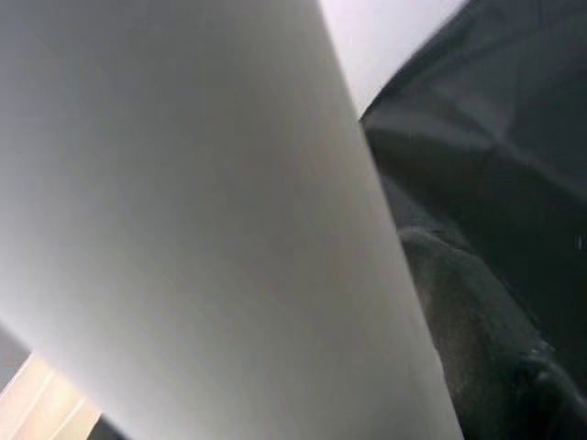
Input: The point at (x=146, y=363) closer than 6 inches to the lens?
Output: Yes.
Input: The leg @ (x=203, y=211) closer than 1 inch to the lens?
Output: No.
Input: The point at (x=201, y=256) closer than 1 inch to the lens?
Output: No.
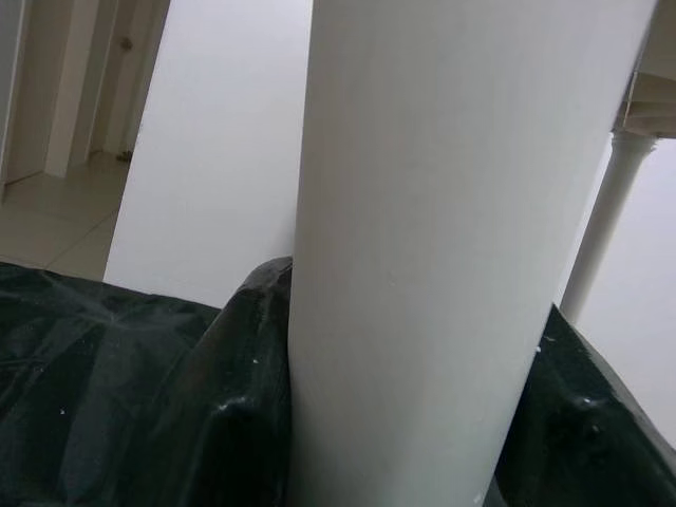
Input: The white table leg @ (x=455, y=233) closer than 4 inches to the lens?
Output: Yes.
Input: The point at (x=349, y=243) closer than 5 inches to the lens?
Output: Yes.
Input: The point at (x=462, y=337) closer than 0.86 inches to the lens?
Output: No.
